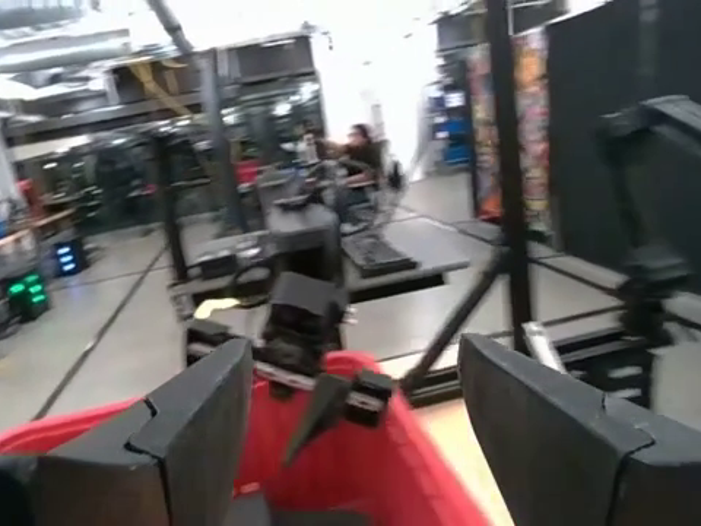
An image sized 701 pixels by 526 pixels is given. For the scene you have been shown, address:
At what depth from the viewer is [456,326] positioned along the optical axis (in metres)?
0.79

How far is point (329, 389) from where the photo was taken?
0.38 metres

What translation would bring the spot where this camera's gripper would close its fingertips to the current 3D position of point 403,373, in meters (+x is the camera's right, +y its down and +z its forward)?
(0.092, 0.174, 0.734)

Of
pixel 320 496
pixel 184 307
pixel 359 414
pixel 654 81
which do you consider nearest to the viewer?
pixel 359 414

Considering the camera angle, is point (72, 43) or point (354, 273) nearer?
point (354, 273)

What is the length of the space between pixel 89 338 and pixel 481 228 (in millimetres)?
3852

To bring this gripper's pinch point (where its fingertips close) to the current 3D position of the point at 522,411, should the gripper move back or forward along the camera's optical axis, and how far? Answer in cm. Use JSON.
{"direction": "back", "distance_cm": 2.9}

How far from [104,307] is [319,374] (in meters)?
4.62

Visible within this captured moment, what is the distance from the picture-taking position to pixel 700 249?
2811 millimetres

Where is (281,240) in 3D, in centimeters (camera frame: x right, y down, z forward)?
(-6.4, -2.1, 42.9)

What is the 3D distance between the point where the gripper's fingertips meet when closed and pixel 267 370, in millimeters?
311

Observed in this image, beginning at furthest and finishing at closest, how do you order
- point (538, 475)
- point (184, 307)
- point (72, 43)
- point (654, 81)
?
point (72, 43) → point (654, 81) → point (184, 307) → point (538, 475)

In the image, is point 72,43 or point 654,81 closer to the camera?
point 654,81

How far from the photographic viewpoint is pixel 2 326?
411.1 cm

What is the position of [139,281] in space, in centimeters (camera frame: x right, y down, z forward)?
(-235.3, 20.3, 507.0)

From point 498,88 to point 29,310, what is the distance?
5074 millimetres

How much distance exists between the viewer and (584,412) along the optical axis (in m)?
0.07

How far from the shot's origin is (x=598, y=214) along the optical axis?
11.238 feet

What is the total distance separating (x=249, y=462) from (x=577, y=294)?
3.19 meters

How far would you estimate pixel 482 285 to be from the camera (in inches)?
30.81

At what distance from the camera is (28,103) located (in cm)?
495.2

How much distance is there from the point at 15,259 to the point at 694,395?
18.493ft

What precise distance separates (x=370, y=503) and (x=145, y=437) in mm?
565

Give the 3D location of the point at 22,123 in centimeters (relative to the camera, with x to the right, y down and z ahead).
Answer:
(-366.5, -156.5, 495.1)

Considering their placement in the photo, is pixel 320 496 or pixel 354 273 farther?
pixel 354 273

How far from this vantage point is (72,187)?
526.4cm

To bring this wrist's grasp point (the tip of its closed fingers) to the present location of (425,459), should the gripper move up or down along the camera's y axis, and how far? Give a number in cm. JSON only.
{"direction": "down", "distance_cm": 13.8}
